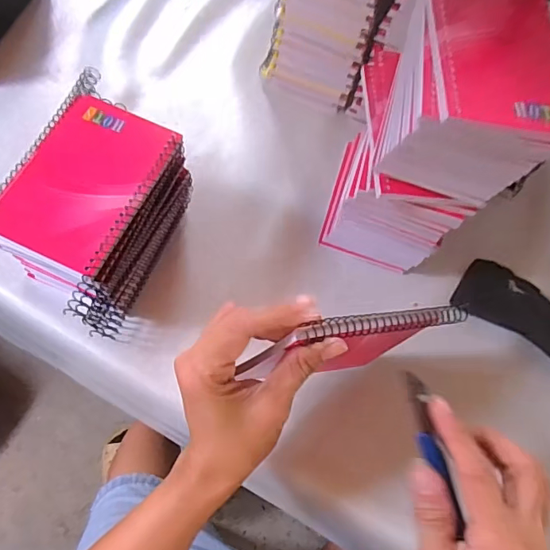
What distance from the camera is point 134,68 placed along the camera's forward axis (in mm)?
491

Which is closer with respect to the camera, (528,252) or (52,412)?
(528,252)

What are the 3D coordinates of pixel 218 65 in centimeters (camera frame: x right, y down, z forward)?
(-6.7, -22.5, 52.1)

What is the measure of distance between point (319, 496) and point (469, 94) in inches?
11.21

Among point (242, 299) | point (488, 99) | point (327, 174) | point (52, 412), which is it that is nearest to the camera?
point (488, 99)

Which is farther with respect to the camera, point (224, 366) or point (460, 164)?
point (460, 164)

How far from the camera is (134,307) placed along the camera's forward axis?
1.221 feet

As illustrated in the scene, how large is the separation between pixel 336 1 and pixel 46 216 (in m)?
0.322

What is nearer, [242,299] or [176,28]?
[242,299]

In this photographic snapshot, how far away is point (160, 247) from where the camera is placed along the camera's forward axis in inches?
15.92

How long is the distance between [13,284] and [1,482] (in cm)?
81.7

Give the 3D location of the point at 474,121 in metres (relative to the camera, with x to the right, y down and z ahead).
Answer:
(0.107, -0.084, 0.288)

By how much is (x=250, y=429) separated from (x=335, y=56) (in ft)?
1.238

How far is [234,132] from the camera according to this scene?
481mm

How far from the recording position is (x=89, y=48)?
0.492 m

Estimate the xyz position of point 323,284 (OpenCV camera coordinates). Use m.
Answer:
(0.039, 0.010, 0.430)

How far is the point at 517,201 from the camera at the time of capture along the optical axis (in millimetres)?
512

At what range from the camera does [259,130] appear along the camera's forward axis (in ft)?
1.602

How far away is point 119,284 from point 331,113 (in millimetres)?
311

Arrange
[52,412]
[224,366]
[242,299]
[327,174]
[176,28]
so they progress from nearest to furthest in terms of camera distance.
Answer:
[224,366], [242,299], [327,174], [176,28], [52,412]

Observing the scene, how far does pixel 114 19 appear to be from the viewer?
0.522 meters

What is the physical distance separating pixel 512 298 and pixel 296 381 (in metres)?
0.266

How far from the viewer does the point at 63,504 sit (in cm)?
94.7
